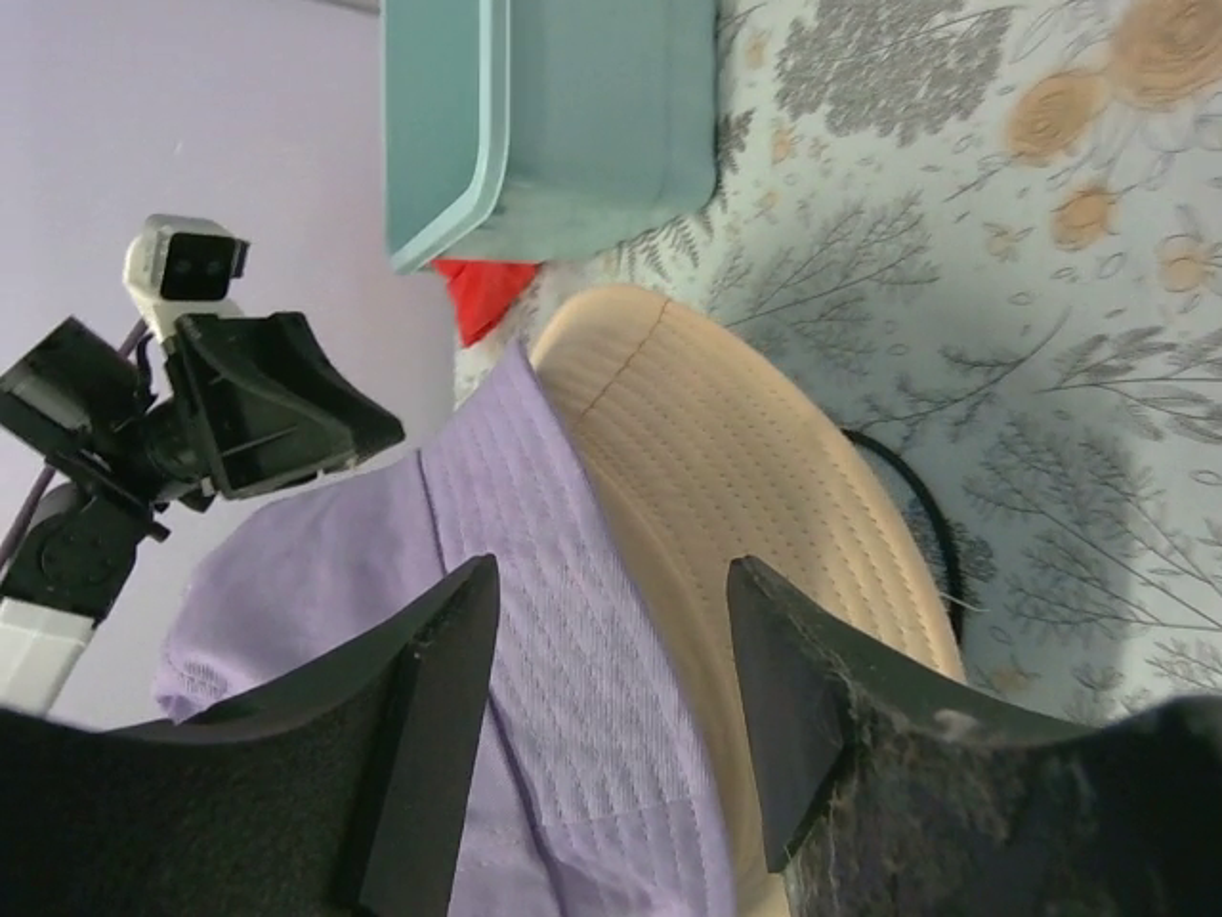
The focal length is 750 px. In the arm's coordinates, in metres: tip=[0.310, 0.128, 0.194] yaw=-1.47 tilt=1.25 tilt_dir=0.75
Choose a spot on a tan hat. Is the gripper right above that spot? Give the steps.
Tan hat: pixel (715, 463)
Where the gripper would land: (1127, 519)
Gap right in the picture ≈ -0.049 m
Gap up in the picture ≈ 0.019 m
Picture right, in the arm's axes = (cos(yaw), sin(yaw)) = (cos(-1.47), sin(-1.47)) = (0.101, -0.995)
Picture up, in the arm's axes = (-sin(yaw), cos(yaw)) = (0.995, 0.101)
Move = gap right × picture right + gap up × picture up = -0.049 × (0.101, -0.995) + 0.019 × (0.995, 0.101) = (0.014, 0.051) m
Target = tip + move = (0.310, 0.128) + (0.014, 0.051) = (0.324, 0.179) m
Length of the move = √(0.014² + 0.051²) = 0.053 m
Lined up (within 0.02 m)? 0.053 ≥ 0.02, so no
